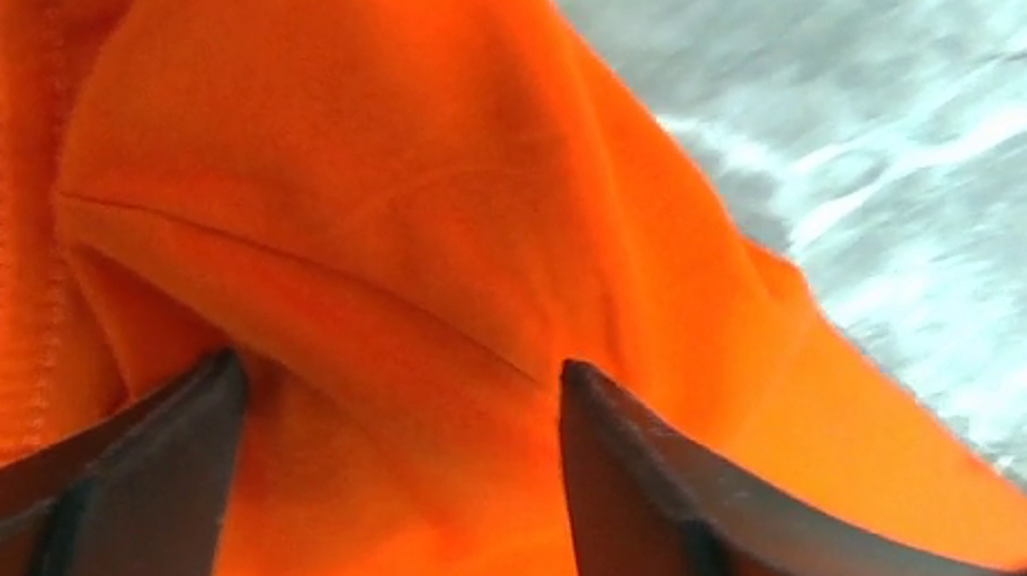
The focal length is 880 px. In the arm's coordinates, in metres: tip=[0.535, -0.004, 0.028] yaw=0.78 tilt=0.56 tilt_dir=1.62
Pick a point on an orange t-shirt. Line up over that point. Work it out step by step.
Orange t-shirt: pixel (213, 65)
Going straight down, the gripper lands at: (395, 375)
Error right in the picture ≈ -0.024 m
Error up in the picture ≈ 0.054 m
Picture right, in the arm's axes = (cos(yaw), sin(yaw)) = (cos(0.78), sin(0.78)) = (0.711, 0.703)
Picture up, in the arm's axes = (-sin(yaw), cos(yaw)) = (-0.703, 0.711)
Move = error right · picture right + error up · picture up = -0.024 · (0.711, 0.703) + 0.054 · (-0.703, 0.711) = (-0.055, 0.022) m
Target = tip + move = (0.535, -0.004) + (-0.055, 0.022) = (0.480, 0.018) m
Length of the move = √((-0.055)² + 0.022²) = 0.059 m
Lined up to begin with (within 0.02 m)? 0.059 ≥ 0.02, so no
